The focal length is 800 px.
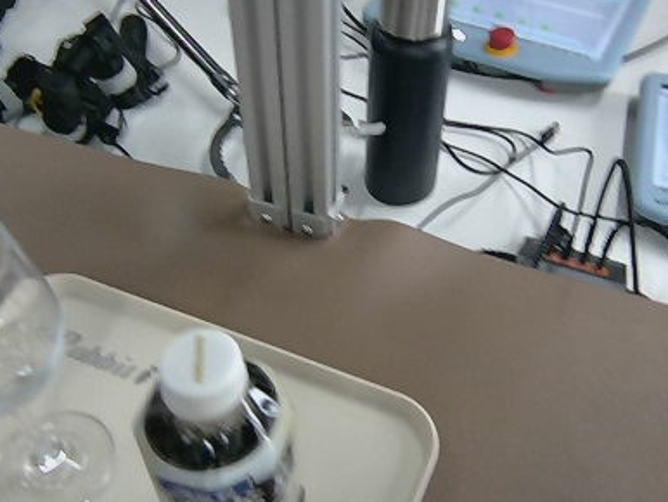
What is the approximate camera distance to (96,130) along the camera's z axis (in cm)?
76.3

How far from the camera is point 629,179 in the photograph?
2.433 feet

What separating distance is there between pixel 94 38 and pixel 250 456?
0.586m

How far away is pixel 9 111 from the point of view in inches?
32.51

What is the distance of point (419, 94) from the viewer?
639 millimetres

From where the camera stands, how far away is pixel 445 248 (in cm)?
60.7

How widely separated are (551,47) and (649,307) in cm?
44.4

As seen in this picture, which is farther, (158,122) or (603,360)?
(158,122)

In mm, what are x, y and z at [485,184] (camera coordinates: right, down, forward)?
(151, -66, 790)

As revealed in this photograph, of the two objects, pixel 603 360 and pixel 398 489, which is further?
pixel 603 360

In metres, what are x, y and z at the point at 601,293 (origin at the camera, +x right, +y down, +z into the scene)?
(0.196, 0.031, 0.579)

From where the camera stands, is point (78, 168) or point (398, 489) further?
point (78, 168)

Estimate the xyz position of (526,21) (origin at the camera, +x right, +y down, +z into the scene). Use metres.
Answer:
(0.233, -0.278, 0.951)

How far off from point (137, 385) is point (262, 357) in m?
0.083

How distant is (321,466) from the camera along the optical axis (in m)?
0.495

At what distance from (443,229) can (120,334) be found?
12.79 inches

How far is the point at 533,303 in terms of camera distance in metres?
0.573

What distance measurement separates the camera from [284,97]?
1.620 feet

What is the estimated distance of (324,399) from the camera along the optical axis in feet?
1.714

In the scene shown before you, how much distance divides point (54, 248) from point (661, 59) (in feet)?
2.302

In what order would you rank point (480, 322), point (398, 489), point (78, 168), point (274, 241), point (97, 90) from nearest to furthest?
point (398, 489)
point (480, 322)
point (274, 241)
point (78, 168)
point (97, 90)

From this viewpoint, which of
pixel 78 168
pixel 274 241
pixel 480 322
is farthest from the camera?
pixel 78 168

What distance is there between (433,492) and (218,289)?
0.693 feet
